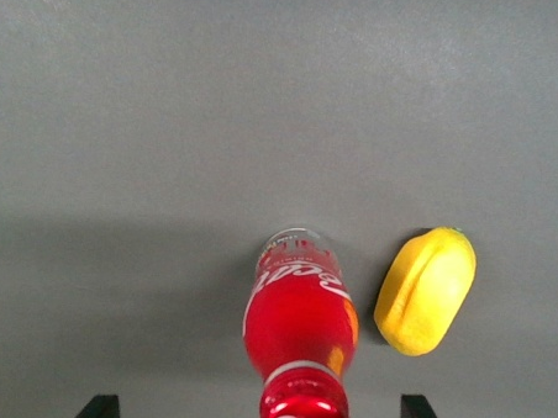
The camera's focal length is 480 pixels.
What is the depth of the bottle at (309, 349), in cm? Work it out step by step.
Real size ≈ 4.2 cm
Opposite edges: (247, 349), (354, 349)
Apparent size = 354 − 247 = 107 px
Distance from the camera = focal length × real size ÷ apparent size = 480 × 4.2 ÷ 107 = 18.8 cm
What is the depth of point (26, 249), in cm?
31.2
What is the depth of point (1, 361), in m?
0.330
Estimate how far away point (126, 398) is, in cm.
33.5
